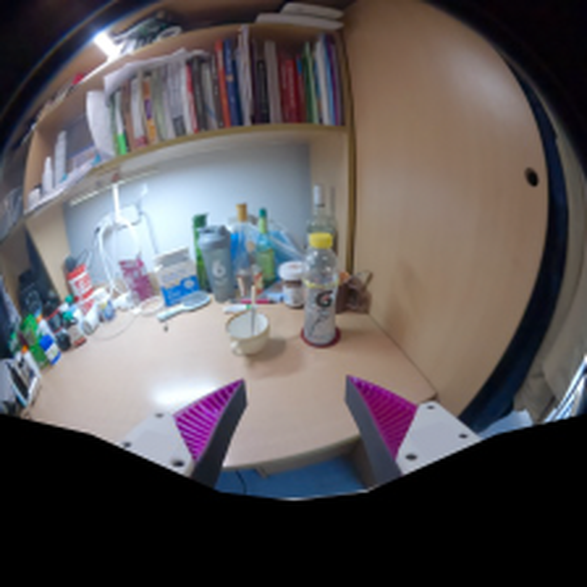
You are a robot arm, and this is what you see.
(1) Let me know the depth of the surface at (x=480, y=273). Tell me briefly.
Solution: Close to 24.9 cm.
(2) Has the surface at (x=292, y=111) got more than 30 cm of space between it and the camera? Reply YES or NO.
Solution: YES
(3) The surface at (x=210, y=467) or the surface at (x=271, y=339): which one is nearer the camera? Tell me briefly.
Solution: Going with the surface at (x=210, y=467).
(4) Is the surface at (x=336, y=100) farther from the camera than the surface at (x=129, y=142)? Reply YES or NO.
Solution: YES
